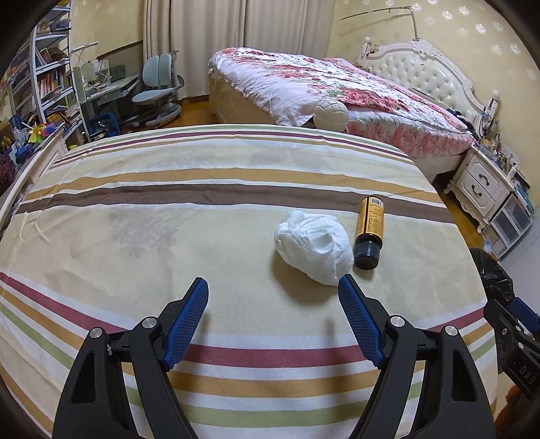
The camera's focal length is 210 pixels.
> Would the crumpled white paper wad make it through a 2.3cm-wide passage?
No
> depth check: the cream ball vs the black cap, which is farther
The cream ball
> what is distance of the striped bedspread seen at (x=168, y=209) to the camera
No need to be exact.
~18cm
